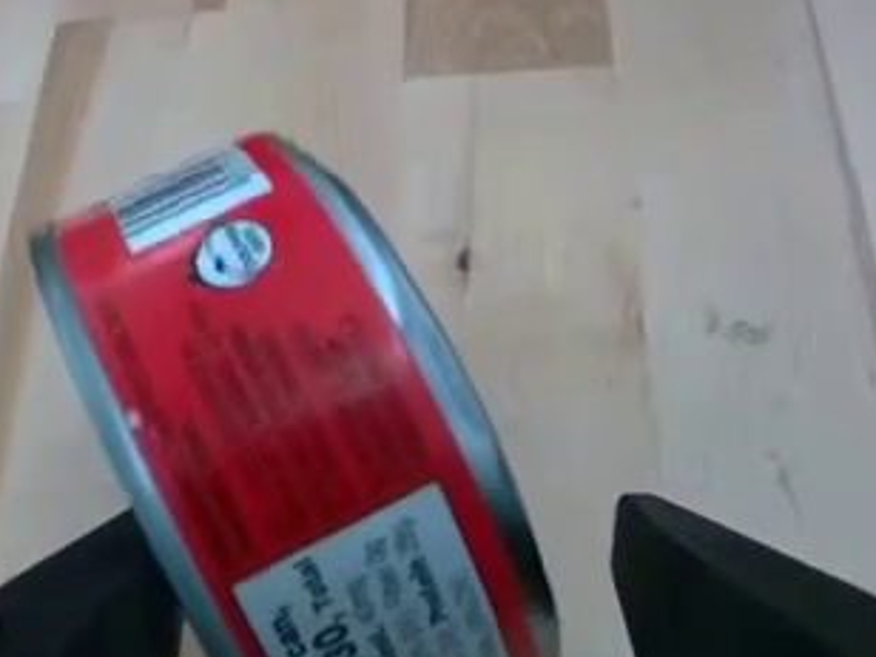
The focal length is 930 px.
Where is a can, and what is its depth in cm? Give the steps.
Location: (268, 371)
Edges: (148, 539), (471, 384)
Span in pixels = √((471 − 148)² + (539 − 384)²) = 358 px
True span ≈ 3.4 cm
Distance from the camera = focal length × true span / span in pixels = 930 × 3.4 / 358 = 8.8 cm
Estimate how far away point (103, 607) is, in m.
0.076
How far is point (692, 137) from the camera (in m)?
0.192
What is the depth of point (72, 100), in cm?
22.1
